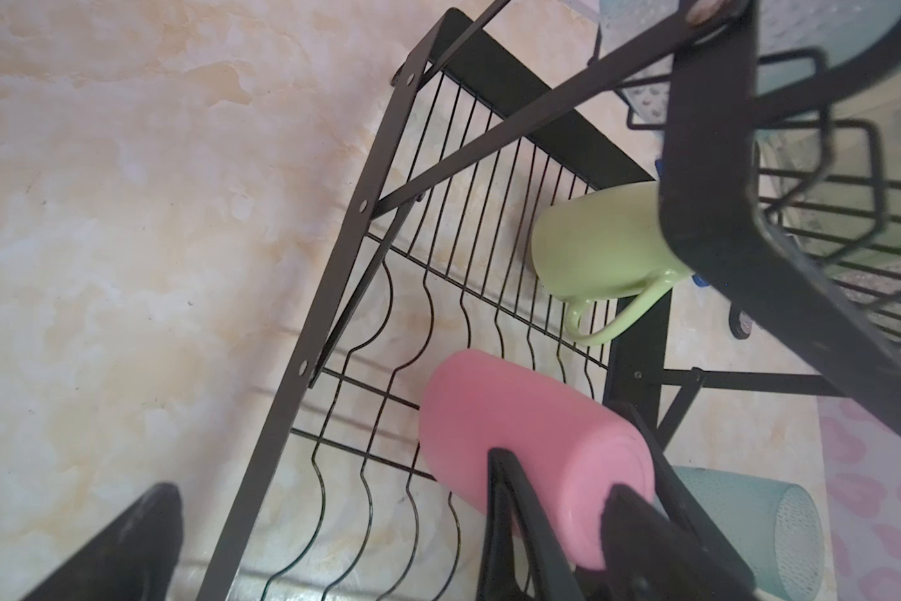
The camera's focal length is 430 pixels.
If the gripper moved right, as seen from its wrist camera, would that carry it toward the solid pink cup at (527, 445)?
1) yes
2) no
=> 1)
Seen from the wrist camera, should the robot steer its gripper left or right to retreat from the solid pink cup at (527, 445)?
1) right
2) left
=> 2)
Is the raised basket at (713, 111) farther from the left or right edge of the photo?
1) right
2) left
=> 2)
